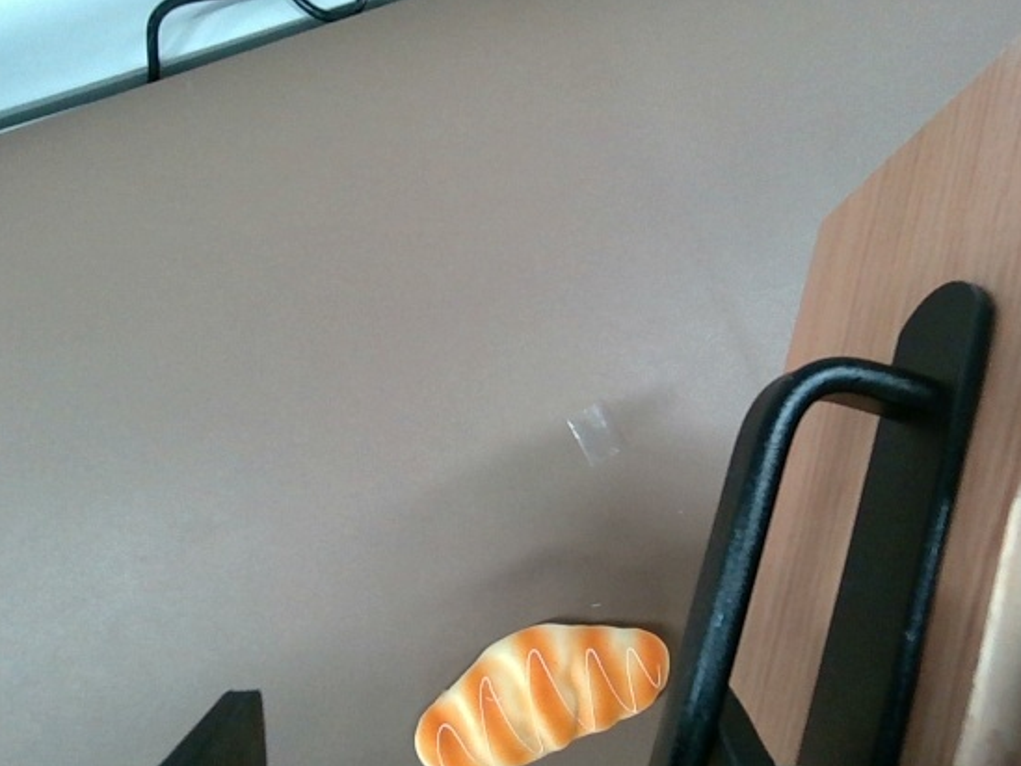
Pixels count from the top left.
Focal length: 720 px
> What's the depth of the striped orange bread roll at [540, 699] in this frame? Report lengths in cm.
36.2 cm
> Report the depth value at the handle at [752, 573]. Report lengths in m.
0.129 m
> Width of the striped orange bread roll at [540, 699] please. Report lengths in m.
0.061 m
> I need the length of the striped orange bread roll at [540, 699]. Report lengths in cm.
13.7 cm
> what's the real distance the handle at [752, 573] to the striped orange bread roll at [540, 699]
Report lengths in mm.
259 mm
